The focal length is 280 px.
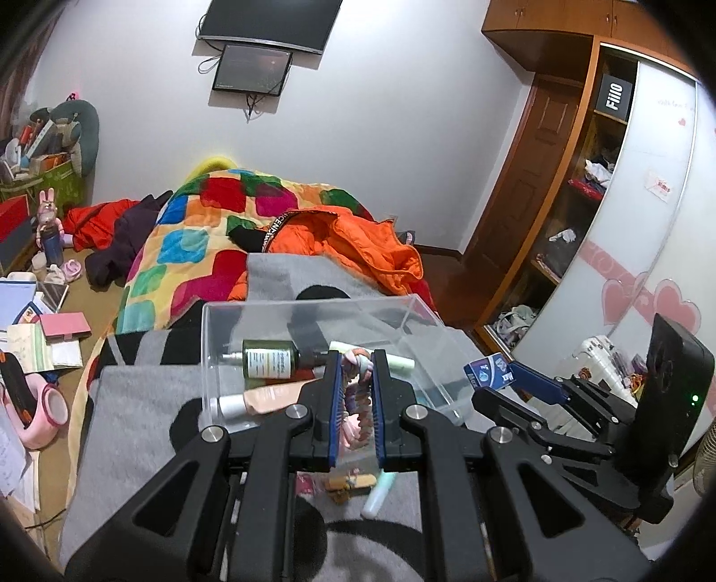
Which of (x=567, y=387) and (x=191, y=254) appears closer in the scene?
(x=567, y=387)

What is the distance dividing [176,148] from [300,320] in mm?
1630

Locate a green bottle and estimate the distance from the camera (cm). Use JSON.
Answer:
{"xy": [268, 364], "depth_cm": 24.6}

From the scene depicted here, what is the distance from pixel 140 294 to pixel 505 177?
8.301 ft

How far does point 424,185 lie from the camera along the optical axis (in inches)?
79.86

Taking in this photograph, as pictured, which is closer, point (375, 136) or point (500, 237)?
point (375, 136)

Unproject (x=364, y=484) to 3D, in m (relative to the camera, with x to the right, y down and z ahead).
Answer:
(0.005, 0.157, 0.181)

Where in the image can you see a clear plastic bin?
[313, 307]

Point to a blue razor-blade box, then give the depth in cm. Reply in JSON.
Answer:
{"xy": [490, 374], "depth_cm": 17.5}

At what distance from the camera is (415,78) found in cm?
143.0

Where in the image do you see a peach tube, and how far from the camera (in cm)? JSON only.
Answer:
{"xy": [268, 398], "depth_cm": 23.0}

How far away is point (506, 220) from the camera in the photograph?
2.03 metres

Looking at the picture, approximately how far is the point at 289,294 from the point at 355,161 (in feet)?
5.17

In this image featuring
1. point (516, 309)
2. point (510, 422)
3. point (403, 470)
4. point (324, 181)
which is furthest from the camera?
point (324, 181)

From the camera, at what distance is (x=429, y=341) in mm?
326

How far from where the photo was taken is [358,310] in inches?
12.72

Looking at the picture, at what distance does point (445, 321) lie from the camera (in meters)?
1.68

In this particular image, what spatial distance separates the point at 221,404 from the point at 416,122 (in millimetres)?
2006

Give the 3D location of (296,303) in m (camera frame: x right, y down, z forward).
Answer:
(-0.064, 0.015, 0.281)

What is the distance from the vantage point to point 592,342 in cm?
62.1

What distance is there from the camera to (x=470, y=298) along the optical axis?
2045mm

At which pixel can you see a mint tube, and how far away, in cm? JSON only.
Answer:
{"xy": [381, 488], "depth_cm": 18.2}
